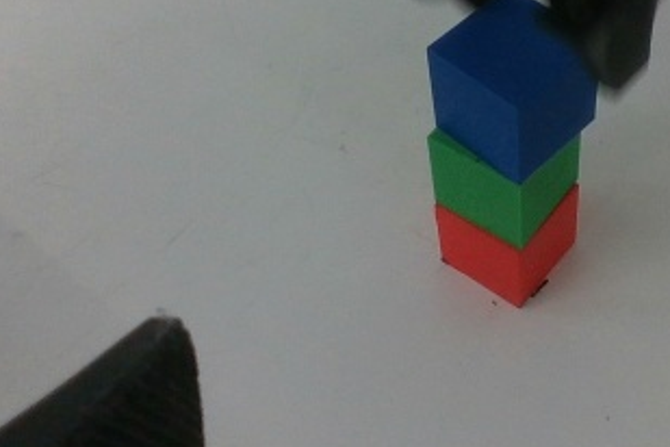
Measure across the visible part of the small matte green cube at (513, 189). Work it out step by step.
True size: about 6.1 cm
Endpoints: (434, 186), (566, 192)
Apparent size = sqrt((566 - 434)^2 + (192 - 186)^2) = 132 px
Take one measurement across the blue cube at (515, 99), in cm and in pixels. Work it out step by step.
True size: about 6.8 cm
Endpoints: (458, 24), (556, 153)
Apparent size = sqrt((556 - 458)^2 + (153 - 24)^2) = 162 px
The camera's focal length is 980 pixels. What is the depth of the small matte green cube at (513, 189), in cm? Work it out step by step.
Depth = focal length * true size / apparent size = 980 * 6.1 / 132 = 45.3 cm
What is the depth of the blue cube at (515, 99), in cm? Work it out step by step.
Depth = focal length * true size / apparent size = 980 * 6.8 / 162 = 41.1 cm
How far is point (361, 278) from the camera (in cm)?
50.3
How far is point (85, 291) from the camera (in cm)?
51.2
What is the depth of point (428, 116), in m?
0.565
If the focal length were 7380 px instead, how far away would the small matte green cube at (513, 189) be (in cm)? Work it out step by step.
Depth = focal length * true size / apparent size = 7380 * 6.1 / 132 = 341.0 cm
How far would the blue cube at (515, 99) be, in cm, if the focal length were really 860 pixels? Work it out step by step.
Depth = focal length * true size / apparent size = 860 * 6.8 / 162 = 36.1 cm
